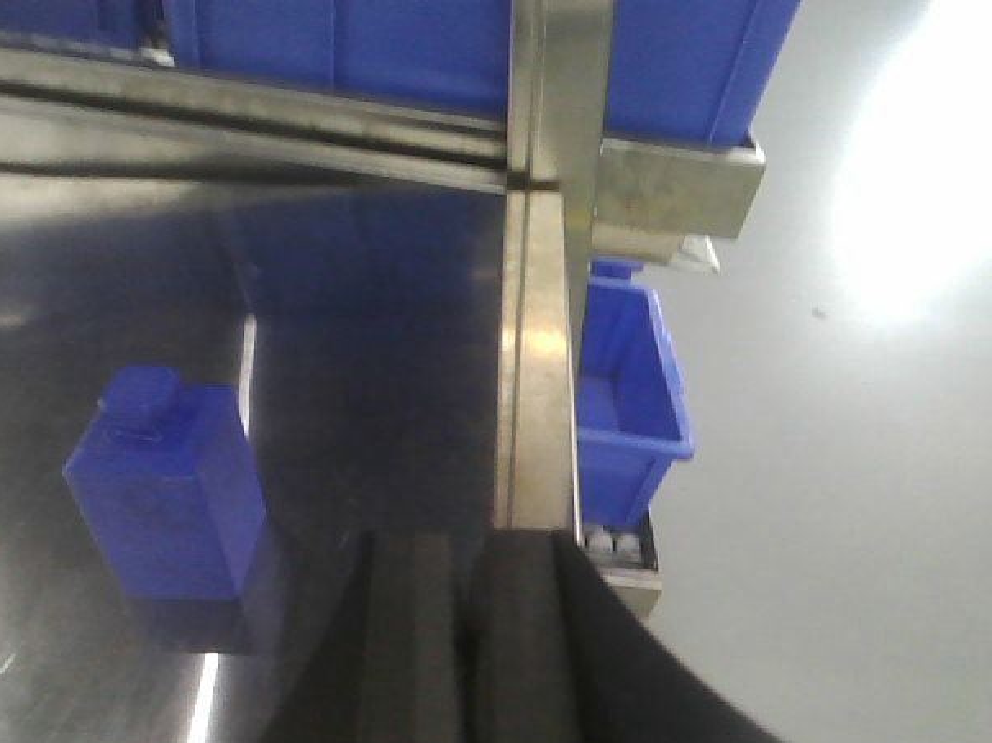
The small round stub located at [136, 401] sits 18.2 centimetres from the gripper's fingertips.
Depth-wise, along the approach, the blue block located at [159, 474] lies in front of the fingers by 13.1 centimetres.
The blue block located at [159, 474] lies to the gripper's left.
